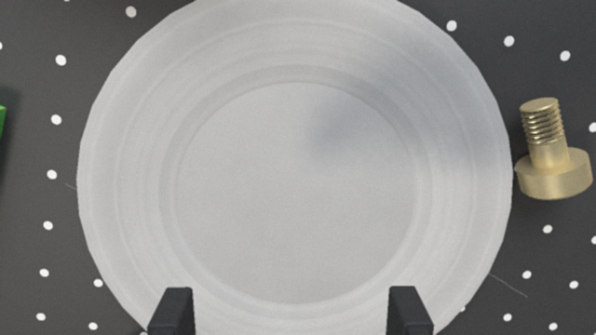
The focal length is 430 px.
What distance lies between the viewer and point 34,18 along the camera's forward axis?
243 mm

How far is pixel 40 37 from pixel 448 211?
266 mm

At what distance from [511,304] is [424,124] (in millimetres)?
155

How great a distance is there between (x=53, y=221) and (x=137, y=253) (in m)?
0.06

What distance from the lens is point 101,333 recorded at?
0.31 meters

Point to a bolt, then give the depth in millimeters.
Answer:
(550,155), 246 millimeters

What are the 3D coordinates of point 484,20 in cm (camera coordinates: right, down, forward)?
(10.8, -8.6, 25.0)

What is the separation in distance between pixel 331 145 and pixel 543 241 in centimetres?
16.3

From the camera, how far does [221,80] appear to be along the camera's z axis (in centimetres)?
24.8

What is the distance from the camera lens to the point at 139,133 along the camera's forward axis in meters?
0.25

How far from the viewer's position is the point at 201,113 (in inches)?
10.08

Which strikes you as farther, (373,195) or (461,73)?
(373,195)

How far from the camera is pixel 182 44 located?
0.23 meters

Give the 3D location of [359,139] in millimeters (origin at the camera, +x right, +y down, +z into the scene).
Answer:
(38, -18, 265)

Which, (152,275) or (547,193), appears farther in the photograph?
(152,275)

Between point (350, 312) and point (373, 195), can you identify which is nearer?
point (373, 195)

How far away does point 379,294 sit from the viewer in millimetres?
295

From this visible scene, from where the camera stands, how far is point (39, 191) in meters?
0.27

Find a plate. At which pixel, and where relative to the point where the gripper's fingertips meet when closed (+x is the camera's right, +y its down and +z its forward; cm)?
(294, 167), offset (0.0, -5.6, 10.8)
